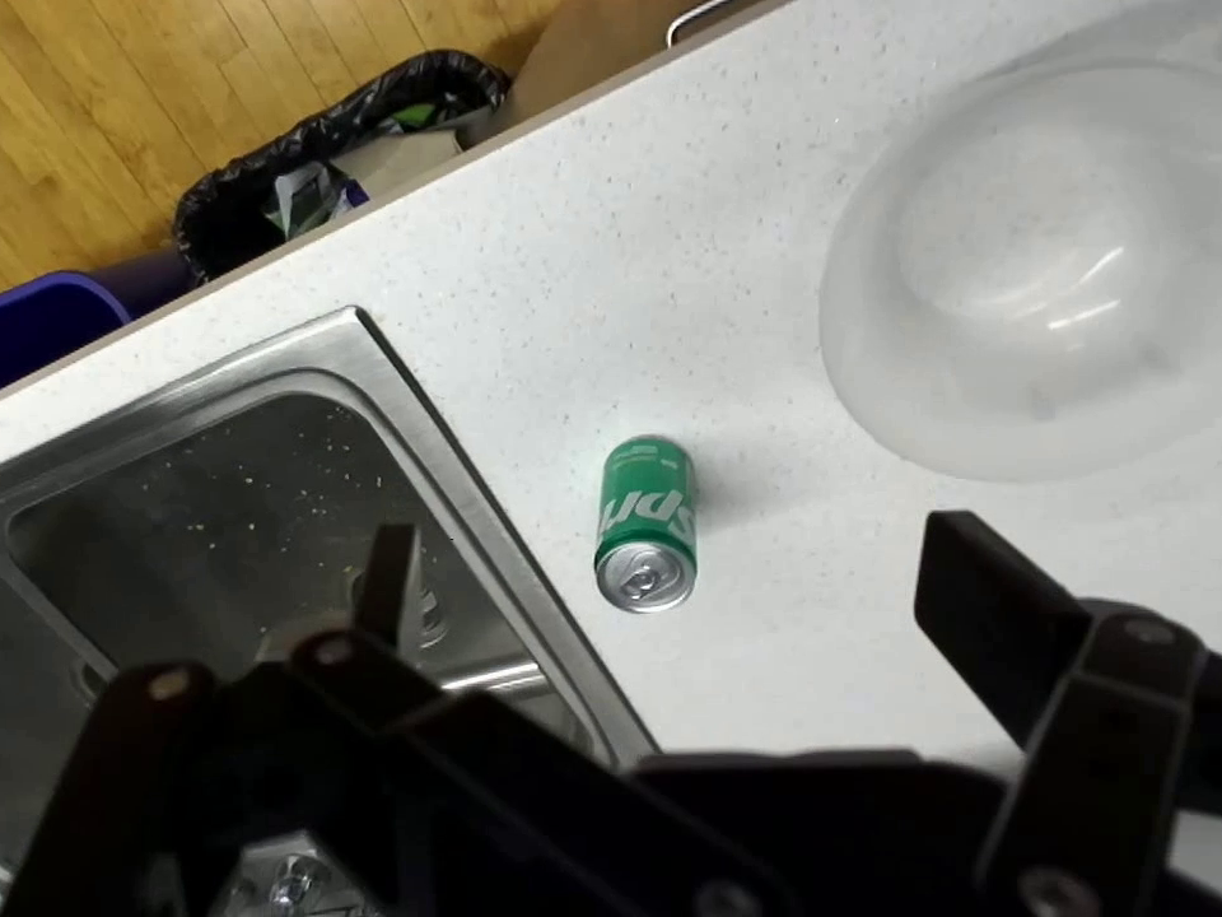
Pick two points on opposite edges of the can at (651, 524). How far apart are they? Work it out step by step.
Real size ≈ 5.4 cm
Edge pixels: (598, 524), (694, 524)
Size in pixels = 694 − 598 = 96 px
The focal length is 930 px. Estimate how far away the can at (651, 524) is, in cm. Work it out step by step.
Depth = focal length × real size ÷ size in pixels = 930 × 5.4 ÷ 96 = 52.3 cm
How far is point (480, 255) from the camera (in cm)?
53.1
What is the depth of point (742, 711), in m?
0.715
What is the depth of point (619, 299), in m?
0.532
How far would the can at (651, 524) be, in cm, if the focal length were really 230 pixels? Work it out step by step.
Depth = focal length × real size ÷ size in pixels = 230 × 5.4 ÷ 96 = 12.9 cm
